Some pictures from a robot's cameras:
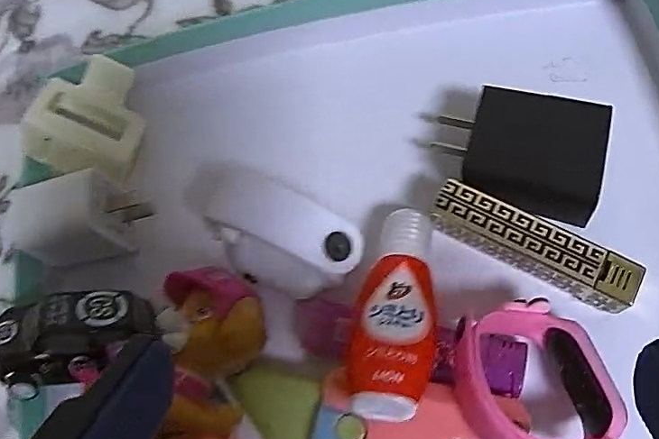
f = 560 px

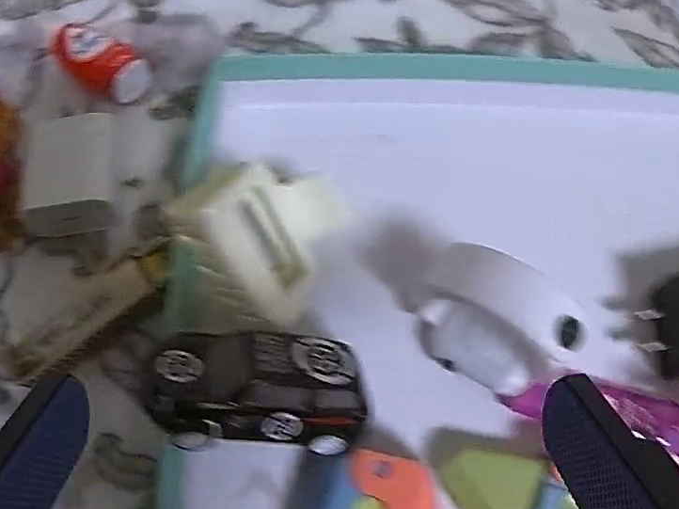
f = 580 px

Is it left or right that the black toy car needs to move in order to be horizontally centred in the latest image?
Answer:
Right
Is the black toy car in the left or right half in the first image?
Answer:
Left
